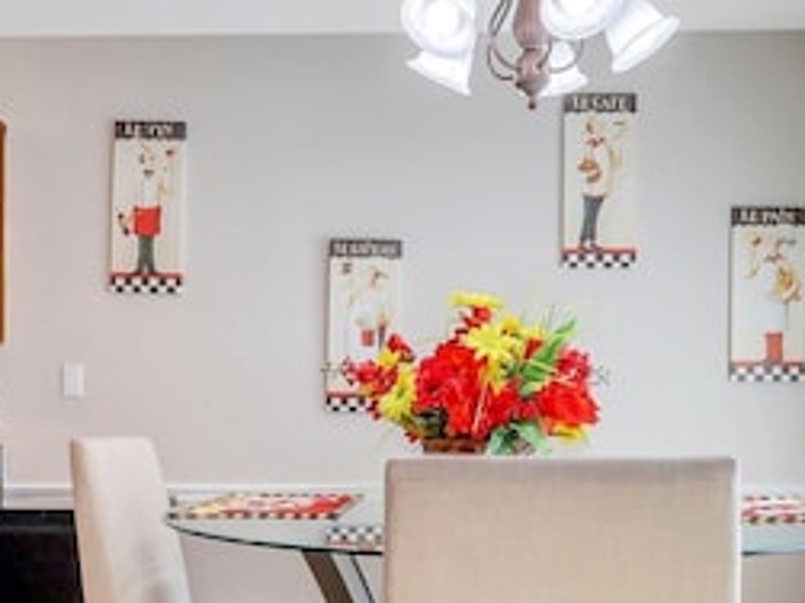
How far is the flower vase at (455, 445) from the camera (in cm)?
173.6
